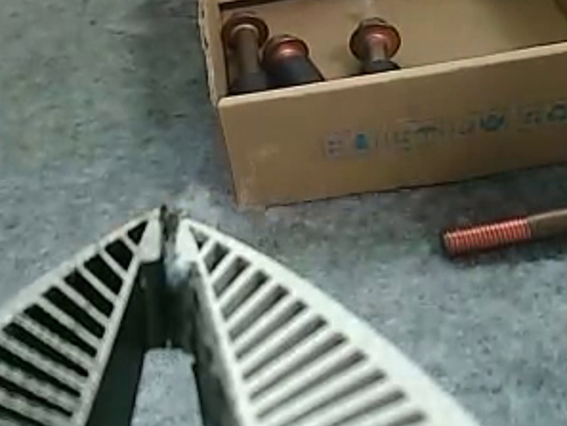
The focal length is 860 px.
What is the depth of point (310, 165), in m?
0.30
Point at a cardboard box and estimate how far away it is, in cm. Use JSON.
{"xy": [539, 62], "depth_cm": 27.8}
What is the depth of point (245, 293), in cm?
11.2
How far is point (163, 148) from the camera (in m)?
0.35
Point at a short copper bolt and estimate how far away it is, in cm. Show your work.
Pixel: (375, 44)
Endpoints: (350, 45), (399, 45)
Span in pixels = 399 - 350 = 49 px
Actual span: about 2.0 cm
Distance from the camera = focal length * actual span / span in pixels = 860 * 2.0 / 49 = 35.1 cm
